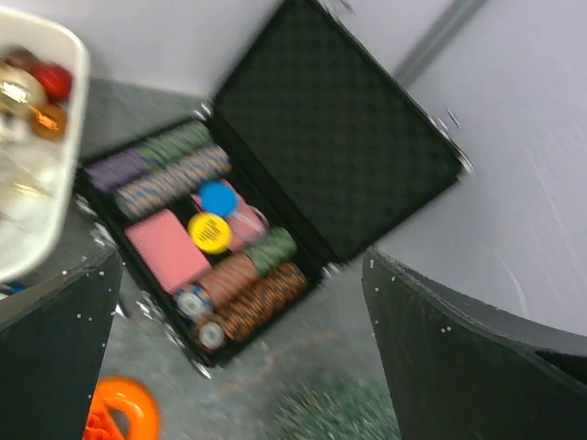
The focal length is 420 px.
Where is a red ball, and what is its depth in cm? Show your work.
Location: (49, 73)
Edge pixels: (43, 63), (67, 97)
Span in the image = √((67 − 43)² + (97 − 63)²) = 42 px
True span ≈ 5.1 cm
Depth = focal length × true span / span in the image = 420 × 5.1 / 42 = 51.0 cm
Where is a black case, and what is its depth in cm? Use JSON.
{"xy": [344, 158], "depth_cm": 50.9}
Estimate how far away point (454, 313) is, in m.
0.088
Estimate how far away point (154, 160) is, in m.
0.529
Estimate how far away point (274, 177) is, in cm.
57.2
